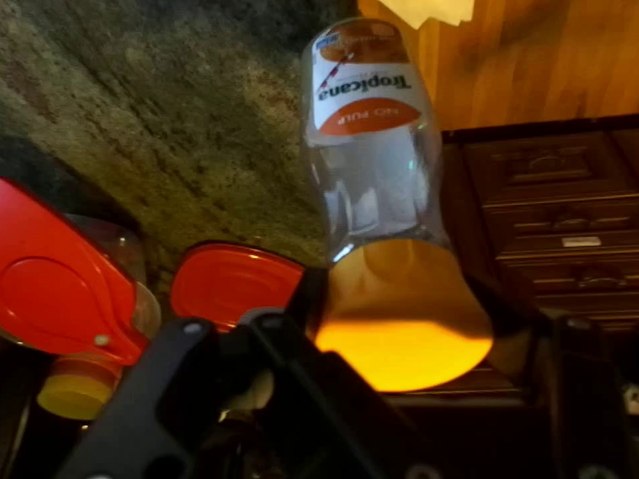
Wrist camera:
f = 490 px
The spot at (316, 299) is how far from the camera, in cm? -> 13.7
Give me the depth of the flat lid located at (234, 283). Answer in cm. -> 55.9
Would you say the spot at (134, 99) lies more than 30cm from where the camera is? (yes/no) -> yes
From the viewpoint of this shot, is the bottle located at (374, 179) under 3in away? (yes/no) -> no
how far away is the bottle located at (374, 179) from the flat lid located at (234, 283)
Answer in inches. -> 16.3
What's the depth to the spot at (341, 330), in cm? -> 14.5
